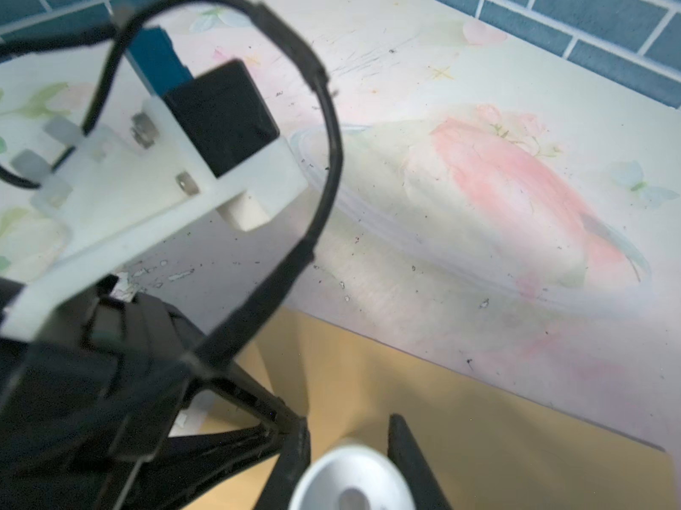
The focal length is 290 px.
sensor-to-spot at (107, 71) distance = 81 mm
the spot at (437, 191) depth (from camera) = 223 mm
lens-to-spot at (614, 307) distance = 174 mm
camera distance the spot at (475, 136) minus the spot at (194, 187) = 158 mm
